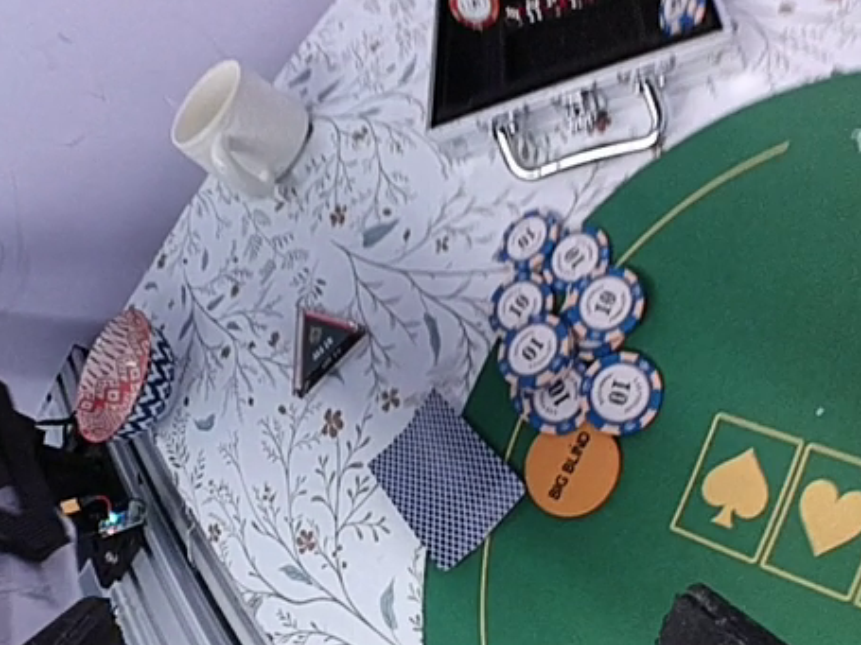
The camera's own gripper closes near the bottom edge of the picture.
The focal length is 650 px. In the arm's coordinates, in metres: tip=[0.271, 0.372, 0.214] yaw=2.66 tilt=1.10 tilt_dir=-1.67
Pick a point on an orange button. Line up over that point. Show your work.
Orange button: at (572, 471)
Going straight down, the gripper lands at: (682, 618)
Gap right in the picture ≈ -0.041 m
Gap up in the picture ≈ 0.077 m
Picture right, in the arm's axes = (cos(yaw), sin(yaw)) = (cos(2.66), sin(2.66)) = (-0.886, 0.463)
Picture up, in the arm's axes = (-sin(yaw), cos(yaw)) = (-0.463, -0.886)
Move = gap right × picture right + gap up × picture up = -0.041 × (-0.886, 0.463) + 0.077 × (-0.463, -0.886) = (0.001, -0.087) m
Target = tip + move = (0.271, 0.372) + (0.001, -0.087) = (0.272, 0.285) m
Length of the move = √(0.001² + (-0.087)²) = 0.087 m
Already lined up (within 0.02 m)? 0.087 ≥ 0.02, so no
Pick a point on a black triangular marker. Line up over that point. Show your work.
Black triangular marker: at (326, 345)
Going straight down, the gripper lands at: (682, 618)
Gap right in the picture ≈ -0.195 m
Gap up in the picture ≈ 0.194 m
Picture right, in the arm's axes = (cos(yaw), sin(yaw)) = (cos(2.66), sin(2.66)) = (-0.886, 0.463)
Picture up, in the arm's axes = (-sin(yaw), cos(yaw)) = (-0.463, -0.886)
Move = gap right × picture right + gap up × picture up = -0.195 × (-0.886, 0.463) + 0.194 × (-0.463, -0.886) = (0.083, -0.262) m
Target = tip + move = (0.271, 0.372) + (0.083, -0.262) = (0.354, 0.110) m
Length of the move = √(0.083² + (-0.262)²) = 0.275 m
Already lined up (within 0.02 m)? 0.275 ≥ 0.02, so no
